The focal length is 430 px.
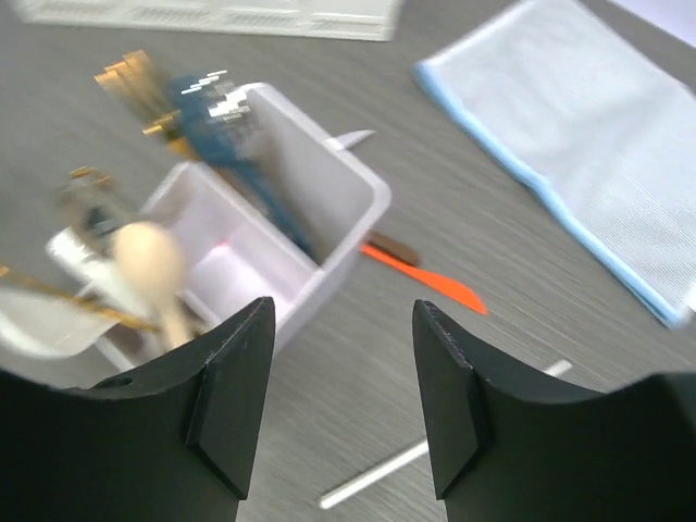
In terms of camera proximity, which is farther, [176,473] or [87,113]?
[87,113]

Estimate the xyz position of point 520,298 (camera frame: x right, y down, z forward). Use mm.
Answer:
(138, 31, 343)

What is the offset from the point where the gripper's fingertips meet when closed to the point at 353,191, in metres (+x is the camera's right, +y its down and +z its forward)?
(0.005, -0.054, 0.075)

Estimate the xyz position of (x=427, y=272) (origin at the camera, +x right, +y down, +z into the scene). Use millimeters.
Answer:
(62, 9, 339)

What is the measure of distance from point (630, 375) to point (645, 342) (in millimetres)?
34

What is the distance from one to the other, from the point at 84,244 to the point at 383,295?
201mm

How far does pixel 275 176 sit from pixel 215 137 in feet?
0.191

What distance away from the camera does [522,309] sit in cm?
34.0

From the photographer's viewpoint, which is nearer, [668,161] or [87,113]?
[87,113]

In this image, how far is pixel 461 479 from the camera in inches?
3.41

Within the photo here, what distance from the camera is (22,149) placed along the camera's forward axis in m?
0.330

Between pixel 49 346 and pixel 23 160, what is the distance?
0.221 meters

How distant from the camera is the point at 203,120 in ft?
0.663

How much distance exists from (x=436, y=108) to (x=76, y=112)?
312 millimetres

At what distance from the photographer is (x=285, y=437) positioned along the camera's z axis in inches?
11.21

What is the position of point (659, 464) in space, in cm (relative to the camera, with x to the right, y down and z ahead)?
(2.7, 1.8, 3.7)

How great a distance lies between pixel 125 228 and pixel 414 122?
275 millimetres

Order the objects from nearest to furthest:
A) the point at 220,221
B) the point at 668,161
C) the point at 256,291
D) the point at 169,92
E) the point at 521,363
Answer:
1. the point at 521,363
2. the point at 169,92
3. the point at 220,221
4. the point at 256,291
5. the point at 668,161

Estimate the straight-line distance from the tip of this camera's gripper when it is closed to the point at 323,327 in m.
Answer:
0.168

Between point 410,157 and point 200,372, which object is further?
point 410,157

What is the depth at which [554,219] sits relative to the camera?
1.225ft

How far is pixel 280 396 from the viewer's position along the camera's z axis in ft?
0.963

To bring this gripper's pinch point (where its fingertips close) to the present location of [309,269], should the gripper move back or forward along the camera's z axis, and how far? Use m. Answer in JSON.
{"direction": "forward", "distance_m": 0.067}

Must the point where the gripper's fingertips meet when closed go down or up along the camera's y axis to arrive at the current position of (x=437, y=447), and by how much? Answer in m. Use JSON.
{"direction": "down", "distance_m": 0.030}

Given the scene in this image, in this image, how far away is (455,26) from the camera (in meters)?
0.439

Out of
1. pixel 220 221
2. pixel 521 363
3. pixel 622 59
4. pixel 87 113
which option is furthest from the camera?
pixel 622 59

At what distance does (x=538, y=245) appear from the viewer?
0.362 m
